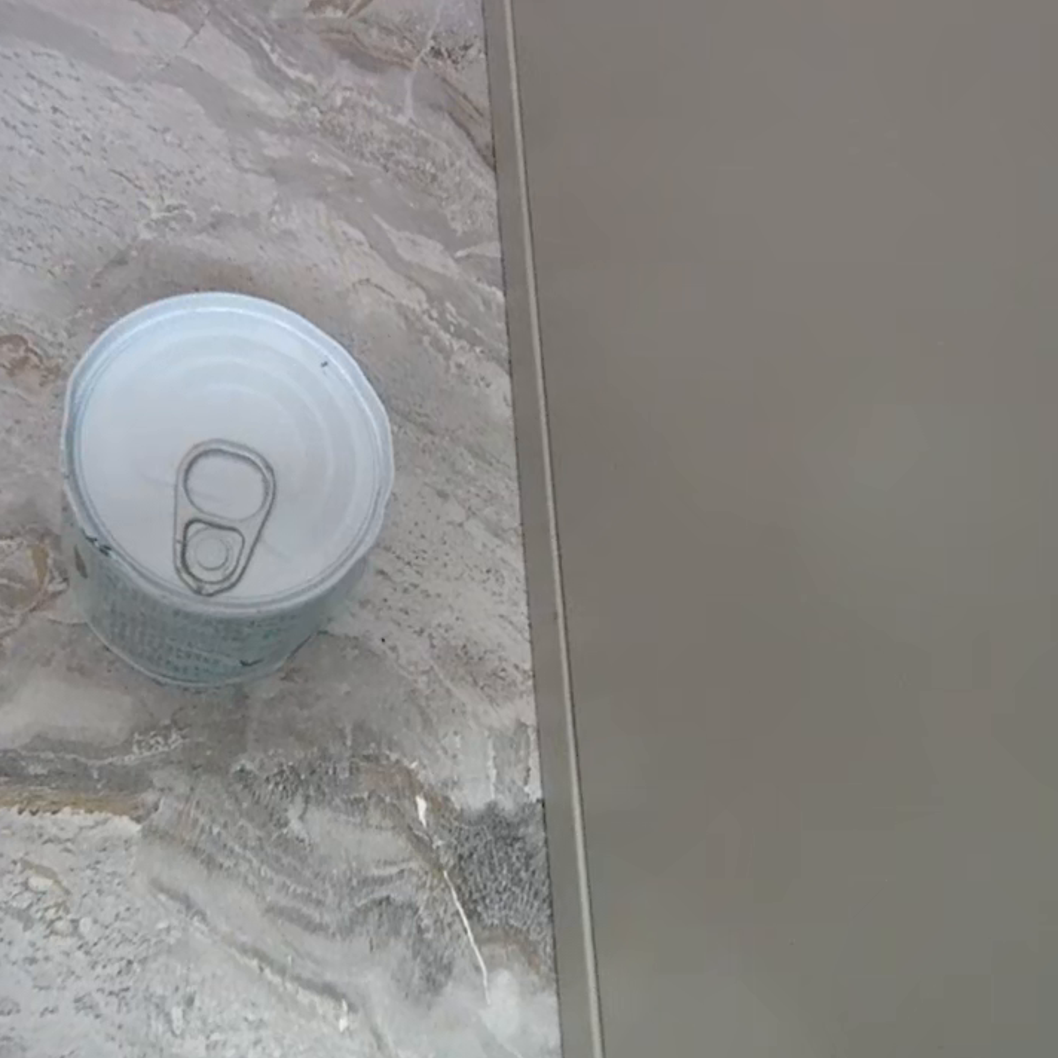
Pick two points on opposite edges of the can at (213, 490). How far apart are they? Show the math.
Physical size ≈ 7.2 cm
Opposite edges: (64, 490), (391, 490)
Size in the image = 391 − 64 = 327 px
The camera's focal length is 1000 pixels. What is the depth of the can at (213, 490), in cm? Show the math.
Distance = focal length × physical size ÷ size in the image = 1000 × 7.2 ÷ 327 = 22.0 cm
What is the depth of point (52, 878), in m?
0.242
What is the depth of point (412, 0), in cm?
37.8
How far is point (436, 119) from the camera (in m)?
0.362
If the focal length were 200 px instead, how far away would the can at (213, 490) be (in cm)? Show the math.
Distance = focal length × physical size ÷ size in the image = 200 × 7.2 ÷ 327 = 4.4 cm
